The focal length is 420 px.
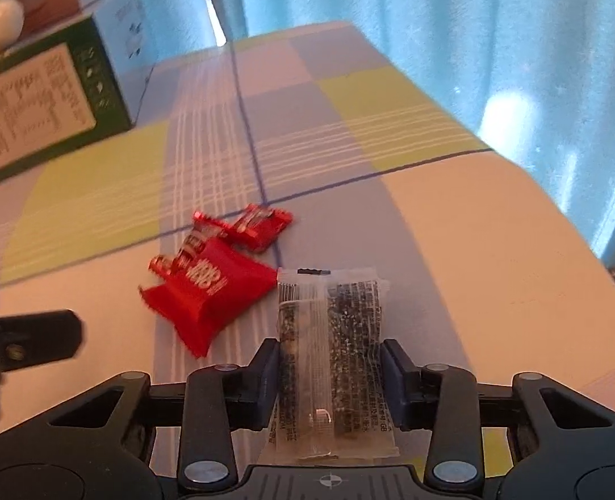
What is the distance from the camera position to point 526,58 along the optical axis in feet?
1.998

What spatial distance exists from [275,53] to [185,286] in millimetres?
384

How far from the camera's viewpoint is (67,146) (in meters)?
0.386

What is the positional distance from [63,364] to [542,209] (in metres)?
0.299

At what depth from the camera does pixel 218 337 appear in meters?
0.209

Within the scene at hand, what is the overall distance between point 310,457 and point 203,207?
19.6cm

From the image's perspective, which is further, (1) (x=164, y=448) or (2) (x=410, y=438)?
(1) (x=164, y=448)

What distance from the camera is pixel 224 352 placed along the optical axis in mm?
202

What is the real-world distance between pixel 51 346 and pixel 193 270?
0.083 m

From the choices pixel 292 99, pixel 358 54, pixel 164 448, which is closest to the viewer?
pixel 164 448

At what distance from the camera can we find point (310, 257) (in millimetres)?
237

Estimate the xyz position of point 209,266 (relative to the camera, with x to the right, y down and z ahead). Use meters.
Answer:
(-0.049, 0.008, 0.208)

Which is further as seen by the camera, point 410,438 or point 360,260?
point 360,260

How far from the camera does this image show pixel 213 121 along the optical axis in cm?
37.2

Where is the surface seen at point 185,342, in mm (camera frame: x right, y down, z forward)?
(-58, 43, 193)

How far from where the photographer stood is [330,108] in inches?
13.82

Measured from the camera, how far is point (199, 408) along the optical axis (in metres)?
0.078

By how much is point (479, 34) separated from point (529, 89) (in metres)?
0.149

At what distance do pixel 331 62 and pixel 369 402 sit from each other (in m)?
0.392

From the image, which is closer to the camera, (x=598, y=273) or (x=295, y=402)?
(x=295, y=402)

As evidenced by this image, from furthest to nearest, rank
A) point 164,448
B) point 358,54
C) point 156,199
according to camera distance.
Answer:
point 358,54 > point 156,199 > point 164,448

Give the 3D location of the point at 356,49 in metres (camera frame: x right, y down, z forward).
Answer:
(0.055, -0.234, 0.456)

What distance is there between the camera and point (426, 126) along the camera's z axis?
1.023ft
